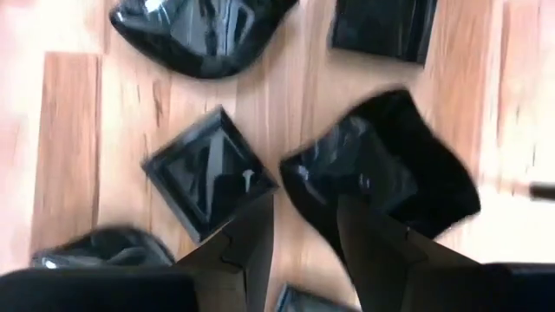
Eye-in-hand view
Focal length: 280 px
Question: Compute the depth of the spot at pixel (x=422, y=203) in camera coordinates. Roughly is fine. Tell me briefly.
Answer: 16 cm or so.

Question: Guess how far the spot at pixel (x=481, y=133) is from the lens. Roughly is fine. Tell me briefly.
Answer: 19 cm from the camera.

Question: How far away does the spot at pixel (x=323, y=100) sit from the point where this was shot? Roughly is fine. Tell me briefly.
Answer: Its depth is about 19 cm.

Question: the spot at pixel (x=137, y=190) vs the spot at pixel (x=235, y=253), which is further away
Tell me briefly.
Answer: The spot at pixel (x=137, y=190) is deeper.

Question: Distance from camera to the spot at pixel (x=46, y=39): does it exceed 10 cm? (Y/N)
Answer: Y

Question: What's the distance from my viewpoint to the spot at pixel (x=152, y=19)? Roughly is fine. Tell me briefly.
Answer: It's roughly 17 cm from the lens.

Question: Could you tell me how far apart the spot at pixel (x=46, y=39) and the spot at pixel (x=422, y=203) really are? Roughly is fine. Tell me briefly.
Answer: Just about 27 cm.

